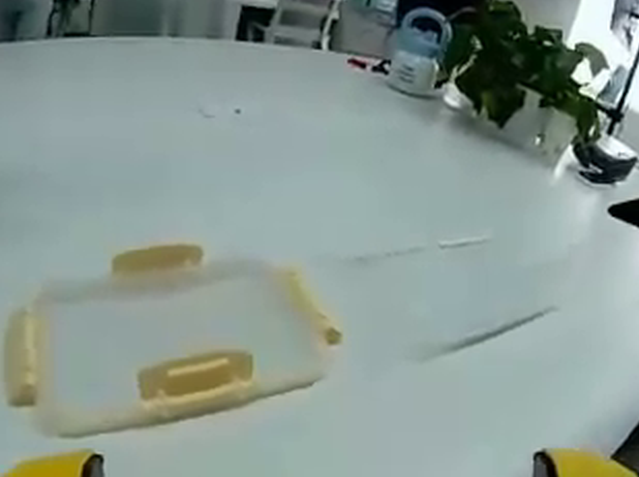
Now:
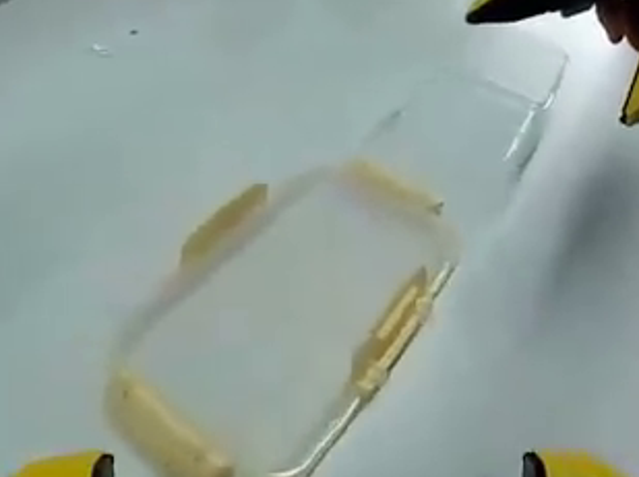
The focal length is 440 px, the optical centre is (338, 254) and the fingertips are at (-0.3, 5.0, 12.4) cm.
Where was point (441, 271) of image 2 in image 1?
[292, 379]
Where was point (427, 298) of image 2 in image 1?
[255, 384]
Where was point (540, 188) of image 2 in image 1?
[453, 373]
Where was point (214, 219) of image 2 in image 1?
[146, 251]
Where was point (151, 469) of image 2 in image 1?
[1, 368]
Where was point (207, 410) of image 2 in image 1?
[57, 360]
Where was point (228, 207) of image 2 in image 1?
[161, 248]
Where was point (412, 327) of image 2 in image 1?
[227, 396]
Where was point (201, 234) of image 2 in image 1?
[132, 257]
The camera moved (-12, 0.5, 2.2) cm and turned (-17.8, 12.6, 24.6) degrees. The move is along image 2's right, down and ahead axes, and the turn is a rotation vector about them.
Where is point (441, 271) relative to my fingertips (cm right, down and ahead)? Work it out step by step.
Same point in image 1: (292, 379)
Lens distortion: small
With the camera's turn undone = (292, 379) rotated by (17.8, -12.6, -24.6) degrees = (225, 273)
Parallax in x = 225 - 441 = -216 px
Pixels from centre = 225 - 338 = -113 px
Depth = (focal length * move right - pixels from centre * move ahead) / parallax = (440 * (-12) - (-113) * 2.2) / (-216) = (-5280 - (-248.6)) / (-216) = -5031.4 / (-216) = 23.3 cm
Right of the camera = (x - centre x) * depth / focal length = (441 - 338) * 23.3 / 440 = 5.5 cm
Down from the camera = (y - centre y) * depth / focal length = (271 - 254) * 23.3 / 440 = 0.9 cm
Offset = (right, down, depth) - fingertips = (5.5, 0.9, 23.3) - (-0.3, 5.0, 12.4) = (5.8, -4.1, 10.9) cm
Between the fingers? no
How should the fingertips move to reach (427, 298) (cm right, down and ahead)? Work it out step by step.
Same point in image 1: (255, 384)
Lens distortion: small
With the camera's turn undone = (255, 384) rotated by (17.8, -12.6, -24.6) degrees = (193, 293)
Parallax in x = 193 - 427 = -234 px
Pixels from centre = 193 - 338 = -145 px
Depth = (focal length * move right - pixels from centre * move ahead) / parallax = (440 * (-12) - (-145) * 2.2) / (-234) = (-5280 - (-319)) / (-234) = -4961 / (-234) = 21.2 cm
Right of the camera = (x - centre x) * depth / focal length = (427 - 338) * 21.2 / 440 = 4.3 cm
Down from the camera = (y - centre y) * depth / focal length = (298 - 254) * 21.2 / 440 = 2.1 cm
Offset = (right, down, depth) - fingertips = (4.3, 2.1, 21.2) - (-0.3, 5.0, 12.4) = (4.6, -2.9, 8.8) cm
Between the fingers? no
